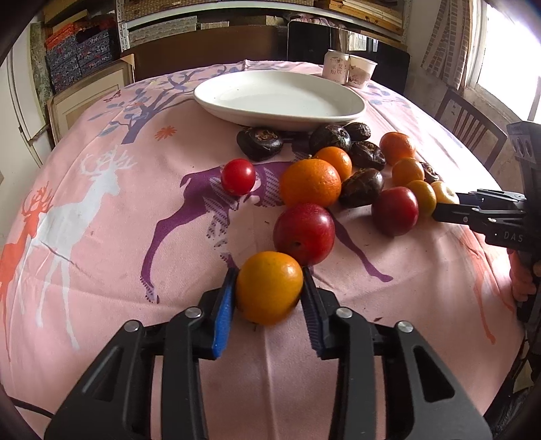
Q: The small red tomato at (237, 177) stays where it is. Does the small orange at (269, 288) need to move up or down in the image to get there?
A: Up.
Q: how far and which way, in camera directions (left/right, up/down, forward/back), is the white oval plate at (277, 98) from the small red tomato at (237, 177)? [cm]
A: Right by 3.9 cm, then up by 16.9 cm, then forward by 14.3 cm.
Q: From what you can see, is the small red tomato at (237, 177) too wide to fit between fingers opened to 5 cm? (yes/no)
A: No.
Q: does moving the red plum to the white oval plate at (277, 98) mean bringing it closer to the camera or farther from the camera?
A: Farther.
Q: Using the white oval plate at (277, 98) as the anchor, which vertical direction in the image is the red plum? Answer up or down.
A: Down.
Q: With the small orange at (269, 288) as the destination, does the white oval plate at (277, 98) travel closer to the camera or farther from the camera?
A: Closer.
